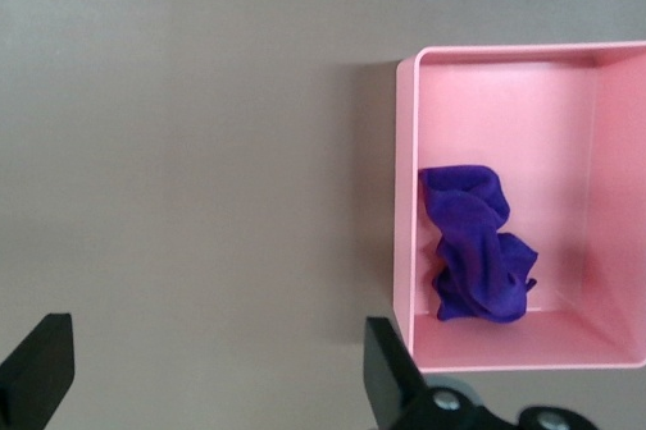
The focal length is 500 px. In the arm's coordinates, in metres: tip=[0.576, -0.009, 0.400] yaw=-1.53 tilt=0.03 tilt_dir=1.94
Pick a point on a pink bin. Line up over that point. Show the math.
Pink bin: at (404, 222)
Where the gripper would land: (254, 156)
Gap right in the image: about 0.157 m
Gap up in the image: about -0.063 m
Image right, in the arm's axes = (cos(yaw), sin(yaw)) = (cos(-1.53), sin(-1.53)) = (0.041, -0.999)
Image up, in the arm's axes = (-sin(yaw), cos(yaw)) = (0.999, 0.041)
Move = gap right * image right + gap up * image up = 0.157 * (0.041, -0.999) + (-0.063) * (0.999, 0.041) = (-0.057, -0.159) m
Goal = tip + move = (0.576, -0.009) + (-0.057, -0.159) = (0.519, -0.168) m
Distance to move = sqrt((-0.057)^2 + (-0.159)^2) = 0.169 m
Lined up to begin with (within 0.02 m)? 0.169 >= 0.02, so no
